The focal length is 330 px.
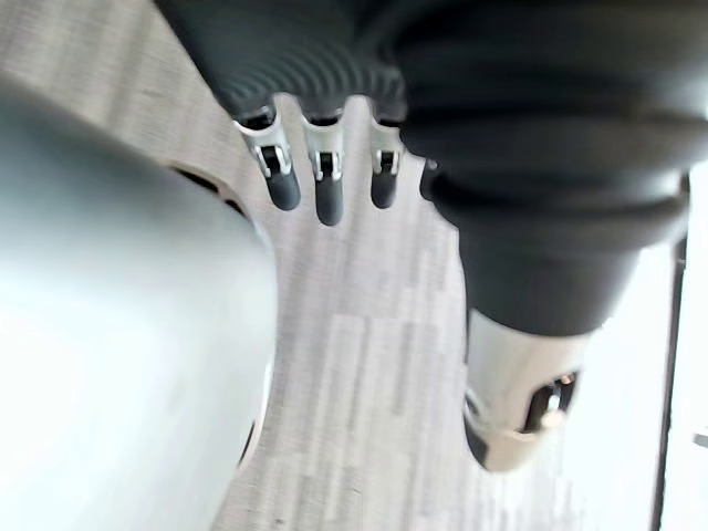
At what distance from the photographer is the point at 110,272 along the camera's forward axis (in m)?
0.081

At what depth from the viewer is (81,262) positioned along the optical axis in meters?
0.075

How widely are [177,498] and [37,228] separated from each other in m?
0.090

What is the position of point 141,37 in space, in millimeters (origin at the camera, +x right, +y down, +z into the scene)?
(-358, -380, 533)

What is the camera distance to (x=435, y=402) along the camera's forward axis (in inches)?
34.69

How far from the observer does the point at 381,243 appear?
2.587 ft

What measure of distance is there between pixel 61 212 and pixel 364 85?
7.4cm

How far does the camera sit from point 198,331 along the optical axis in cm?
10.7

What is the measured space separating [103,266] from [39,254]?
0.041ft

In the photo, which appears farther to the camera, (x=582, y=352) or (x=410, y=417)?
(x=410, y=417)

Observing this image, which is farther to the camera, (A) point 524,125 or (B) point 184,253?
(B) point 184,253

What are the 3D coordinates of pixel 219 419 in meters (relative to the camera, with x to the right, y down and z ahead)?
(-0.054, 0.054, 0.125)

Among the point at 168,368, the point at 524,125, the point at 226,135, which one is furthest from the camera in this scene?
the point at 226,135

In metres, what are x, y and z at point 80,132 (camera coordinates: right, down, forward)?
(-0.086, -0.043, 0.100)

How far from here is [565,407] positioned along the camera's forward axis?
0.072 m

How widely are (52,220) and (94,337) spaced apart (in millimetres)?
27

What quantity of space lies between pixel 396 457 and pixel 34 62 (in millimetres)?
984

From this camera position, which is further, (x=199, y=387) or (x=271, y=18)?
(x=199, y=387)

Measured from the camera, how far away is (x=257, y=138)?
0.146m

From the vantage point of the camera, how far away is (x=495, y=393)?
0.243 feet

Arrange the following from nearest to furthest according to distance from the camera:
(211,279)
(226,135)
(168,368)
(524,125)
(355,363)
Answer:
1. (524,125)
2. (168,368)
3. (211,279)
4. (226,135)
5. (355,363)

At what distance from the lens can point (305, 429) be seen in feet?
2.236

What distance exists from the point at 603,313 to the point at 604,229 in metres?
0.018
